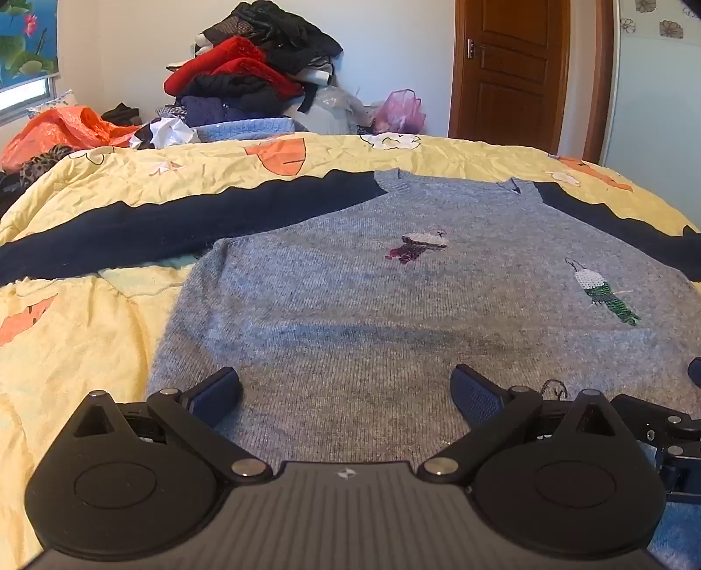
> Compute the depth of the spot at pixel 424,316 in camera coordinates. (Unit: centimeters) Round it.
I'd say 17 cm.
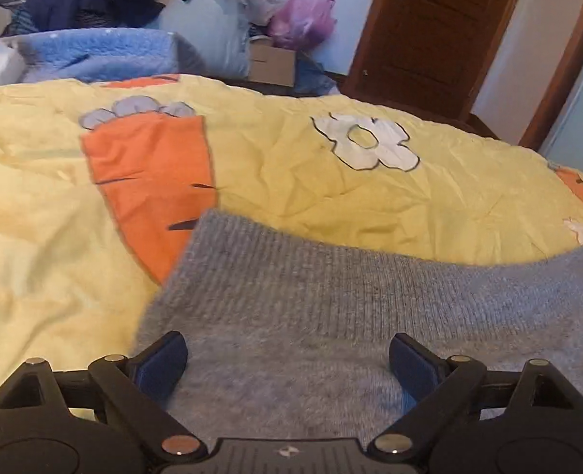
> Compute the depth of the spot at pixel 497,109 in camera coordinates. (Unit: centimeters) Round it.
I'd say 187 cm.
